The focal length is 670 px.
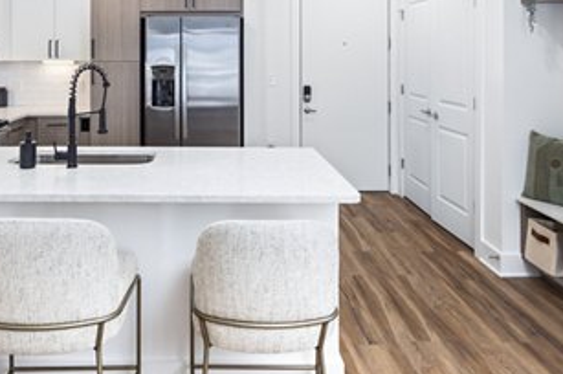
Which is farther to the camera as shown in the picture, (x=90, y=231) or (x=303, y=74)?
(x=303, y=74)

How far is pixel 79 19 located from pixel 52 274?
4340 mm

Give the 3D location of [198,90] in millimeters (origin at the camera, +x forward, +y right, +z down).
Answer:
(5487, -690, -803)

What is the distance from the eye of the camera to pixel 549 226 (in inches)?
157

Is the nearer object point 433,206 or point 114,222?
point 114,222

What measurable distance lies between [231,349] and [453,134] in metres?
3.54

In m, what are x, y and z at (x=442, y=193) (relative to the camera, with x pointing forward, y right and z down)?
(5.48, 1.27, 0.04)

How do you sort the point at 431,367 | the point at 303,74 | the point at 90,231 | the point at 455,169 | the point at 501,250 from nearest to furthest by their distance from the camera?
1. the point at 90,231
2. the point at 431,367
3. the point at 501,250
4. the point at 455,169
5. the point at 303,74

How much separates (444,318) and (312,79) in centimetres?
321

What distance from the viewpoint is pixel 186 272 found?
2623 millimetres

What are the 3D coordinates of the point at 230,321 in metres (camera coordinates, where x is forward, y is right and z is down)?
(2.02, -0.16, 0.39)

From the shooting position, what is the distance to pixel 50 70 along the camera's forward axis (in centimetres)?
606

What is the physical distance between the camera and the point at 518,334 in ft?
11.3

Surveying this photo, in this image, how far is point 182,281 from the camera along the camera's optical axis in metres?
2.62

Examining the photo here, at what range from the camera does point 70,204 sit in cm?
250

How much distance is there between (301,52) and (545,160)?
9.18 ft

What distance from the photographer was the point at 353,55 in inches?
249

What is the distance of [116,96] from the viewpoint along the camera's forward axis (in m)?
5.63

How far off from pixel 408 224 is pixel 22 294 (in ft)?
13.2

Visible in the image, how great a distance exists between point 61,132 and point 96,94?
49 cm

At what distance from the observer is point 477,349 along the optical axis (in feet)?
10.7

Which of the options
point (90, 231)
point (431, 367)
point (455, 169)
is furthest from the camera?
point (455, 169)

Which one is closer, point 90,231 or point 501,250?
point 90,231
